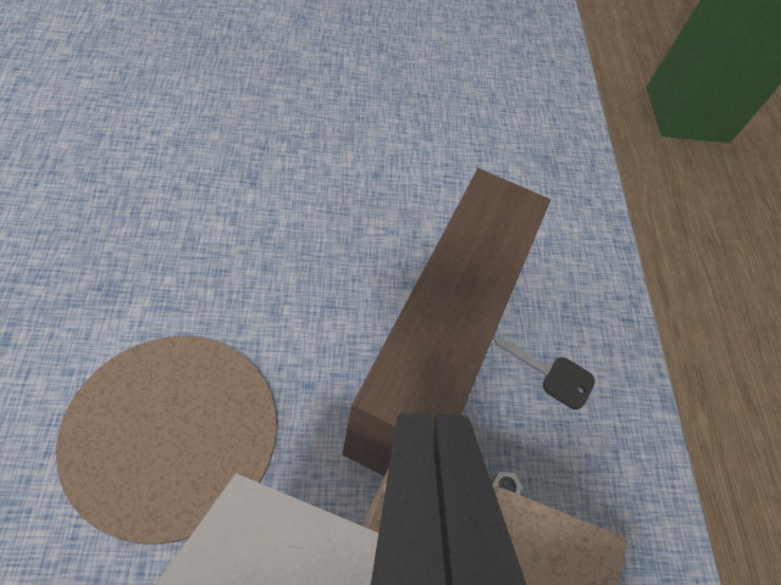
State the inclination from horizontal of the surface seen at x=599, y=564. 0 deg
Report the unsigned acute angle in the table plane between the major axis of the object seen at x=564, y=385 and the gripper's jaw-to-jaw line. 31 deg
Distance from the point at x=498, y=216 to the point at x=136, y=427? 194 millimeters
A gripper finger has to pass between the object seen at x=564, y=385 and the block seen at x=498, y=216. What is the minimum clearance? 6 millimeters
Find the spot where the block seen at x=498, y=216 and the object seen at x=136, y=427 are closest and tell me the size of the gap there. 32 millimeters
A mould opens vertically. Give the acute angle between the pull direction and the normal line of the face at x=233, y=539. 36 deg
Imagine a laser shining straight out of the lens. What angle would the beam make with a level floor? 59 deg
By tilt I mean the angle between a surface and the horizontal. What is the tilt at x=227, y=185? 0 deg
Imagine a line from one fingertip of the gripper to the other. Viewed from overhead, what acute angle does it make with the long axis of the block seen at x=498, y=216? 66 deg
